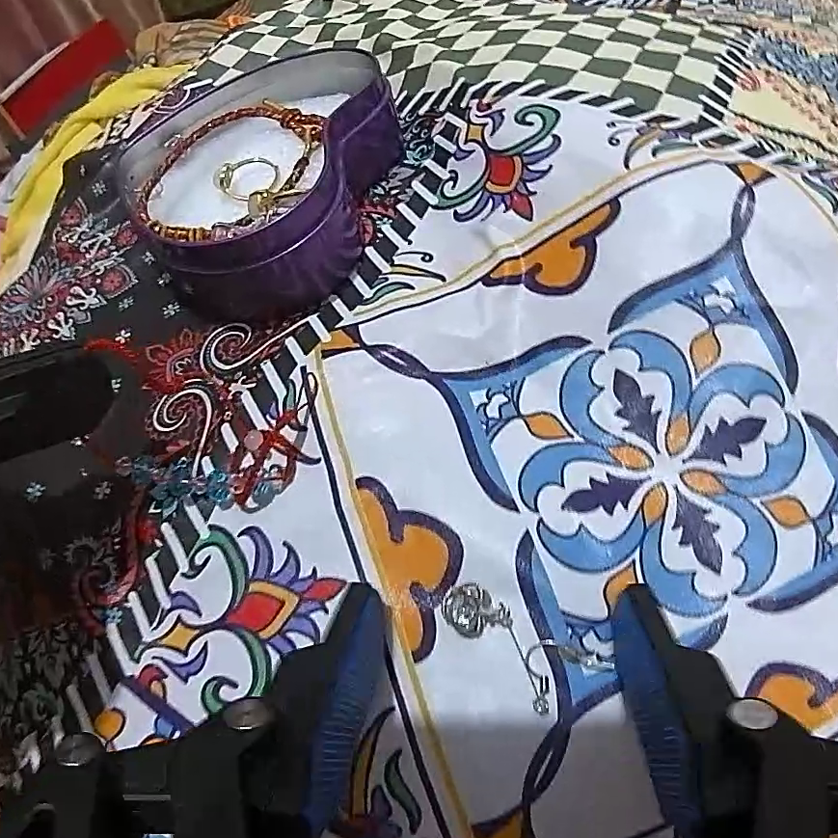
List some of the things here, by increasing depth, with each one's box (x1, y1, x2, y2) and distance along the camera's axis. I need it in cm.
- purple heart-shaped box: [114, 49, 402, 321]; 14.9 cm
- red beaded bracelet: [136, 101, 326, 242]; 17.0 cm

